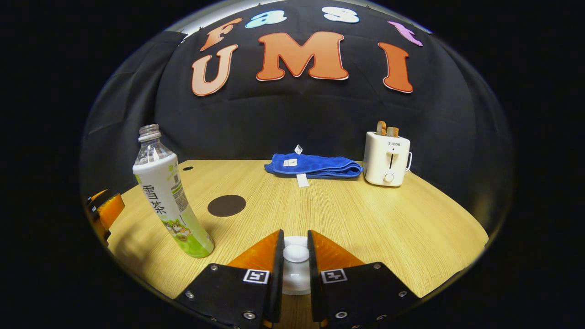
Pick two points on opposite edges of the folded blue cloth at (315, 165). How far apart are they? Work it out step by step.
Physical span ≈ 34.5 cm
Edge pixels: (269, 163), (363, 169)
Span in pixels = sqrt((363 - 269)^2 + (169 - 163)^2) = 94 px
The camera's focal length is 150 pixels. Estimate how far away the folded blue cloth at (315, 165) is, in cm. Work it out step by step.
Depth = focal length * physical span / span in pixels = 150 * 34.5 / 94 = 55.1 cm
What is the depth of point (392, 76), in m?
0.405
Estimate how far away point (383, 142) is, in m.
0.358
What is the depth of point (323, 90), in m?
0.507
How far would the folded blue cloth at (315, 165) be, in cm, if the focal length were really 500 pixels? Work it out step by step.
Depth = focal length * physical span / span in pixels = 500 * 34.5 / 94 = 183.5 cm
